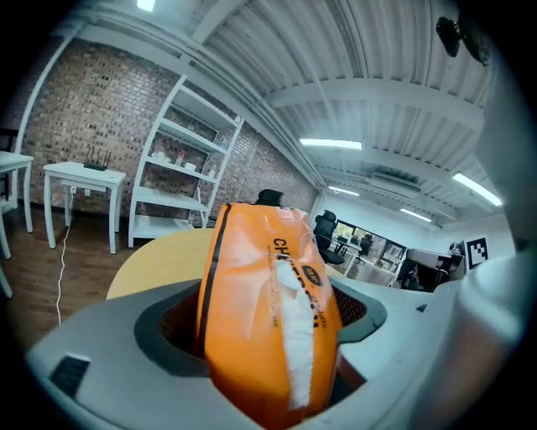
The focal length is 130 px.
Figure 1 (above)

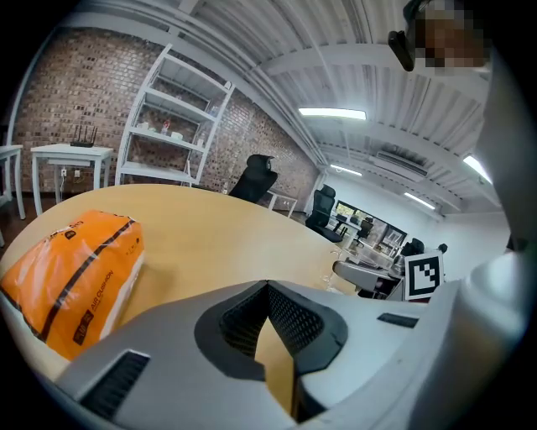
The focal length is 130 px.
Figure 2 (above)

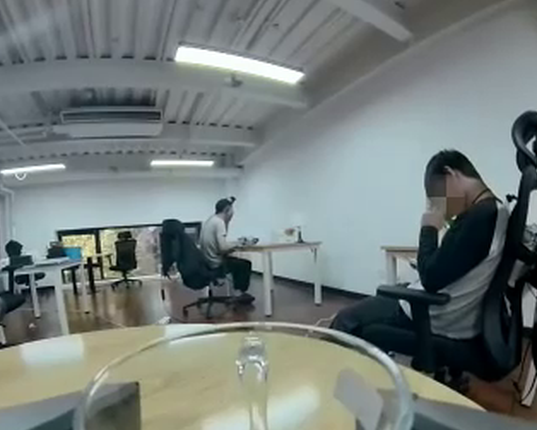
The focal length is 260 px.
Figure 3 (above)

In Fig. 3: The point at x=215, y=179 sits 5.79 m from the camera.
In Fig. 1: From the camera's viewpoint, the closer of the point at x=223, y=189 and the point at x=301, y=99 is the point at x=301, y=99.
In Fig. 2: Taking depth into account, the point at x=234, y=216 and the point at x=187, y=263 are 0.28 m apart.
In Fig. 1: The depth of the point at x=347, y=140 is 1.66 m.
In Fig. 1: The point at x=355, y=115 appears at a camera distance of 1.61 m.
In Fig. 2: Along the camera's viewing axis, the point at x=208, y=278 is 0.18 m out.
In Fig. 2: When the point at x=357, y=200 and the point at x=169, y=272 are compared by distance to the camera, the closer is the point at x=169, y=272.
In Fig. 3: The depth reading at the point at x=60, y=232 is 4.51 m.
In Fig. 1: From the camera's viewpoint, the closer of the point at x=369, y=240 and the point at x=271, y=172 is the point at x=271, y=172.
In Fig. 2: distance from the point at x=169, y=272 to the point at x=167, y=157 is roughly 2.17 m
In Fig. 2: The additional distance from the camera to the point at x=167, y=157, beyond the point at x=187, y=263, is 1.35 m.
